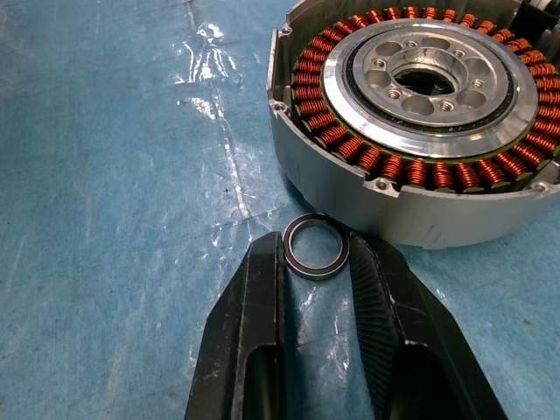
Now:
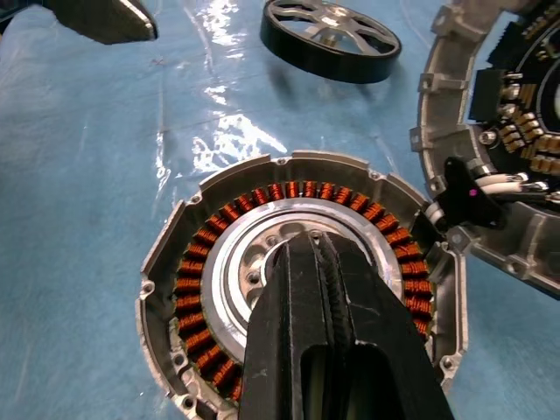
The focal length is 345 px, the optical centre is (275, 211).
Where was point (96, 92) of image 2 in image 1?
out of view
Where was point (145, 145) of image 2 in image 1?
[172, 16]
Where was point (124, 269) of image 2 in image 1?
[174, 125]
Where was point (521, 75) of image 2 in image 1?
out of view
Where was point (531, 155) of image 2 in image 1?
out of view
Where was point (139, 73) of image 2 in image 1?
out of view
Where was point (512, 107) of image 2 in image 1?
out of view
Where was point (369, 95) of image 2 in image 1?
out of view
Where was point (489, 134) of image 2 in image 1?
out of view
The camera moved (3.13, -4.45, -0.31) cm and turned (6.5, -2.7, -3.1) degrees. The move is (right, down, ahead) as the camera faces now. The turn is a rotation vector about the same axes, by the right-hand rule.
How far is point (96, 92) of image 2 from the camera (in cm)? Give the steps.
Same point in image 1: out of view, so can't triangulate
Depth ≈ 21.6 cm
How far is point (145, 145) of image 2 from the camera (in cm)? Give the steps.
Same point in image 1: (172, 16)
Lens distortion: small
Without the rotation = (172, 16) rotated by (-6.5, 2.7, 3.1) degrees = (204, 62)
Disparity in y = 62 - 145 = -83 px
Pixels from centre = 62 - 211 = -149 px
Depth = (focal length · move down - pixels from centre · move ahead) / disparity = (345 · (-4.45) - (-149) · (-0.31)) / (-83) = (-1535.25 - 46.19) / (-83) = -1581.44 / (-83) = 19.1 cm
